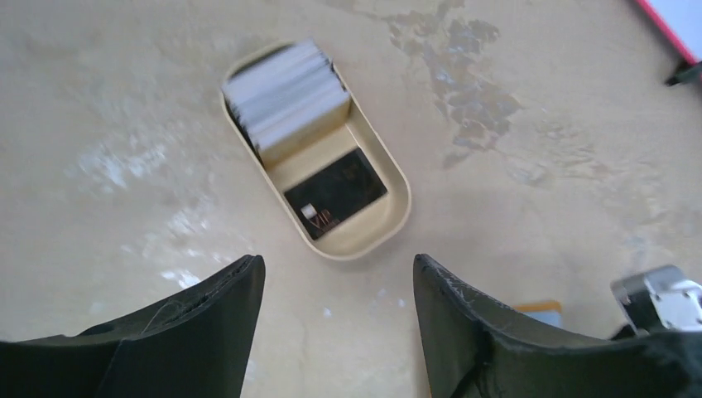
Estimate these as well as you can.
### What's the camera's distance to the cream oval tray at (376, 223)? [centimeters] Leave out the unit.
34.3

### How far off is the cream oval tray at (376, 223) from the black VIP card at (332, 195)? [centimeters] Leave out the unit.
5.0

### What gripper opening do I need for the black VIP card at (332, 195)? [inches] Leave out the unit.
2.0

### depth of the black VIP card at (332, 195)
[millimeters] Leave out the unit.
334

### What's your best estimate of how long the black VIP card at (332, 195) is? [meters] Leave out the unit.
0.085

